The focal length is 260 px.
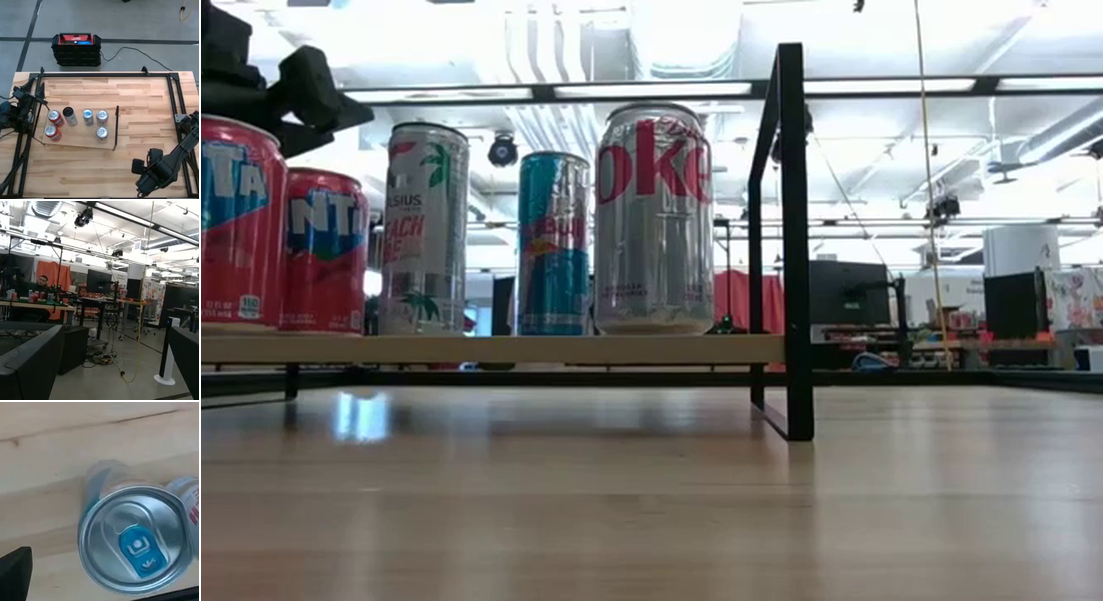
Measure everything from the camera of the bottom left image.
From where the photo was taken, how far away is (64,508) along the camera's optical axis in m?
0.246

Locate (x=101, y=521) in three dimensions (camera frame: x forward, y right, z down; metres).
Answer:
(0.116, 0.001, 0.009)

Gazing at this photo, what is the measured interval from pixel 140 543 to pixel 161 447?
144 millimetres

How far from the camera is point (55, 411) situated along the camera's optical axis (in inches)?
8.92

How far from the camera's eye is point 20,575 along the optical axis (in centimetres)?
9.1

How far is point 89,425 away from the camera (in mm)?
231

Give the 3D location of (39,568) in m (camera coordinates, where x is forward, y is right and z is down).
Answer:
(0.258, -0.061, 0.068)

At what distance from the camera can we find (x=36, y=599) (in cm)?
26.6

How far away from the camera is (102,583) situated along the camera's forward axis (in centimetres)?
12.1

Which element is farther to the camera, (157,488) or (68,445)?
(68,445)

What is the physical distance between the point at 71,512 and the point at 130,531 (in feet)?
0.448

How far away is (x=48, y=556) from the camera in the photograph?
0.256 m

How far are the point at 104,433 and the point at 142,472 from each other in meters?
0.050

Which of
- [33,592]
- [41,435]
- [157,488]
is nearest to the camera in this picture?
[157,488]

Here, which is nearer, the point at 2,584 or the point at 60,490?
the point at 2,584

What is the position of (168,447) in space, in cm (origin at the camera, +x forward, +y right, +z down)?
(24.0, 6.2, -4.9)

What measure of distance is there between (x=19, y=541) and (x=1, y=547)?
19 millimetres

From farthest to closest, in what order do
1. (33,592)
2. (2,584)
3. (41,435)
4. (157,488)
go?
(33,592)
(41,435)
(157,488)
(2,584)

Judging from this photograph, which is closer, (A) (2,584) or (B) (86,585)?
(A) (2,584)

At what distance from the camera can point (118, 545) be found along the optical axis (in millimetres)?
118

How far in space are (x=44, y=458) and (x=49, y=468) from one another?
10mm

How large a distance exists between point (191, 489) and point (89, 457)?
0.303 feet

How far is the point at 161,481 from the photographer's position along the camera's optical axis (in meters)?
0.246
